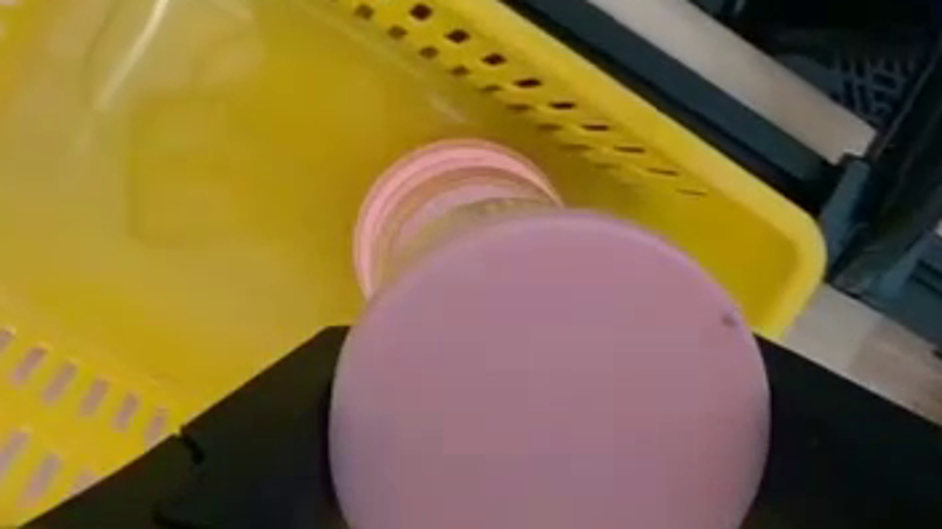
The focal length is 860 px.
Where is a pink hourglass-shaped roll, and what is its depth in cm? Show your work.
Pixel: (553, 396)
Edge pixels: (340, 366), (768, 426)
Size in pixels = sqrt((768 - 340)^2 + (426 - 366)^2) = 432 px
Physical size: about 4.3 cm
Depth = focal length * physical size / size in pixels = 860 * 4.3 / 432 = 8.6 cm
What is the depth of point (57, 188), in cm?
16.4
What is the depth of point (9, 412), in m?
0.157
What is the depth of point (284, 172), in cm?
17.0
